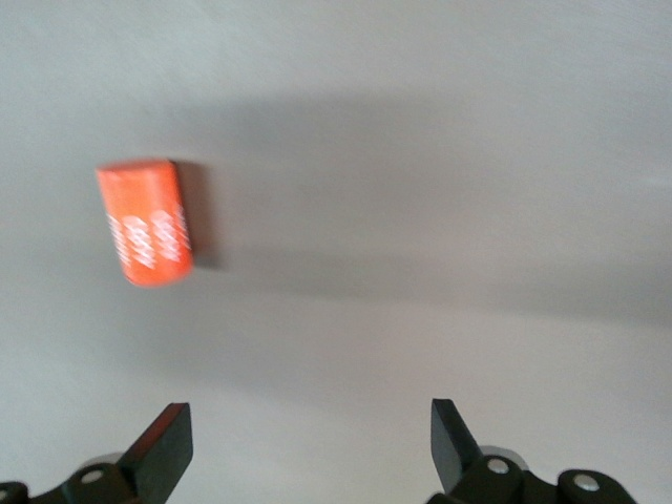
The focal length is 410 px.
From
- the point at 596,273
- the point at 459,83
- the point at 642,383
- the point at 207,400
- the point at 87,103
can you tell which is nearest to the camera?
the point at 459,83

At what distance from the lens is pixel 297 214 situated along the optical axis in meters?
0.277

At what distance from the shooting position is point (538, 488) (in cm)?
10.2

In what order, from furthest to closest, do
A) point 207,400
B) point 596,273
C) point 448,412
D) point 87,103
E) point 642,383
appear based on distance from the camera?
point 207,400
point 87,103
point 642,383
point 596,273
point 448,412

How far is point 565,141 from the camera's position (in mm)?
215

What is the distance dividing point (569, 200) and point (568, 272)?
46 mm

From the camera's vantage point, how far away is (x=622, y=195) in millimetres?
219

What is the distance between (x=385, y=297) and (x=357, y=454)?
0.164 meters

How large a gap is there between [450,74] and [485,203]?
7.5cm

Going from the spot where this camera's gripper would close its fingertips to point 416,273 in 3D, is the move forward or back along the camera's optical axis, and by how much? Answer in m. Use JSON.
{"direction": "forward", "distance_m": 0.107}

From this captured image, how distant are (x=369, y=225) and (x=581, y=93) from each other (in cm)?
13.5

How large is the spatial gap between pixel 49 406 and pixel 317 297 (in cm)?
38.4

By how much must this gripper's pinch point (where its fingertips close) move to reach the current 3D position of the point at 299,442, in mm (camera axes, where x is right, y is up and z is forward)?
(-26, -109, 208)

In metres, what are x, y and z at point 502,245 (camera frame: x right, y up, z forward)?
(0.099, 0.007, 0.247)

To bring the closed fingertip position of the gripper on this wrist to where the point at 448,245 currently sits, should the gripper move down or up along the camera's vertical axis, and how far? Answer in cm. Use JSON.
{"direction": "up", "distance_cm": 6.9}

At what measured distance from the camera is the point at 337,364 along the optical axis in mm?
322

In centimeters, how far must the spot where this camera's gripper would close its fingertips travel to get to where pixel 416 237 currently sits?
13.5

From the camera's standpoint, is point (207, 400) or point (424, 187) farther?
point (207, 400)

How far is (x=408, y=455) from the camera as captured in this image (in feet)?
1.121

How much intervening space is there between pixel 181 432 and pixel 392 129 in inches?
7.35

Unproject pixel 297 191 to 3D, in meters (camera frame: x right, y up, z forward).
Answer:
(-0.028, 0.043, 0.270)

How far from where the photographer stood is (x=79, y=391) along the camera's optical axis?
43.5cm

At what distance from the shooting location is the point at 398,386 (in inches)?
12.37

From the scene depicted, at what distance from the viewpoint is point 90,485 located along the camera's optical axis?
9.9 cm

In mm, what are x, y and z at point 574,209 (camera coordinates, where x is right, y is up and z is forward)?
(133, 27, 228)

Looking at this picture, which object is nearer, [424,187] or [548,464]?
[424,187]
